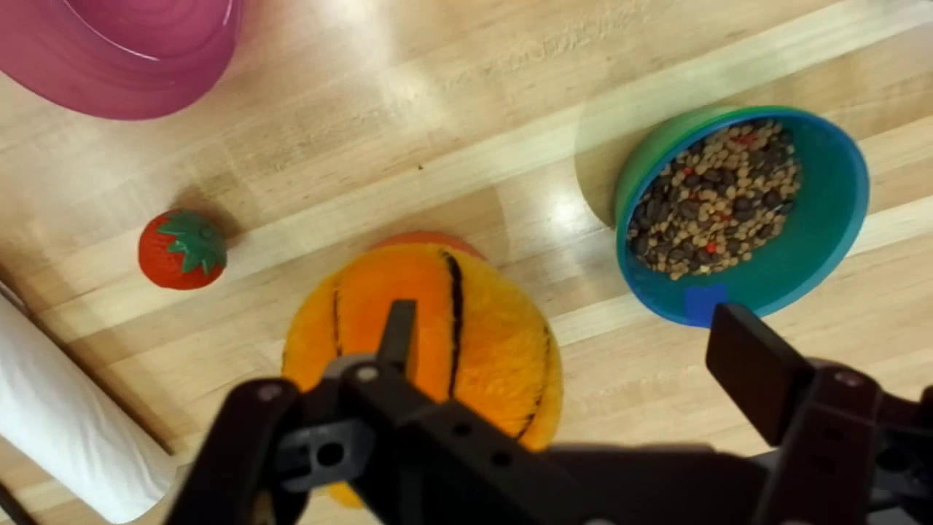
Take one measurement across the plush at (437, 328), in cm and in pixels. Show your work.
Actual span ≈ 10.5 cm
Opposite edges: (309, 295), (561, 361)
Span in the image = sqrt((561 - 309)^2 + (361 - 295)^2) = 260 px
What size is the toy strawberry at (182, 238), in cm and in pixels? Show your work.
Actual span ≈ 4.3 cm
Opposite edges: (182, 208), (182, 290)
Span in the image = 290 - 208 = 82 px
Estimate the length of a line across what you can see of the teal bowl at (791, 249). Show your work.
Actual span ≈ 12.1 cm
Opposite edges: (615, 223), (868, 206)
Span in the image = sqrt((868 - 615)^2 + (223 - 206)^2) = 254 px
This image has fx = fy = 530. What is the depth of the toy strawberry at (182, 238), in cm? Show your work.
Distance = focal length * actual span / span in the image = 530 * 4.3 / 82 = 27.8 cm
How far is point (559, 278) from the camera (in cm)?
33.6
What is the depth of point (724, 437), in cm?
41.5
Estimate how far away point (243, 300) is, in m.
0.337
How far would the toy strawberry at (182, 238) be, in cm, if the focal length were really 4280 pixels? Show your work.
Distance = focal length * actual span / span in the image = 4280 * 4.3 / 82 = 224.4 cm
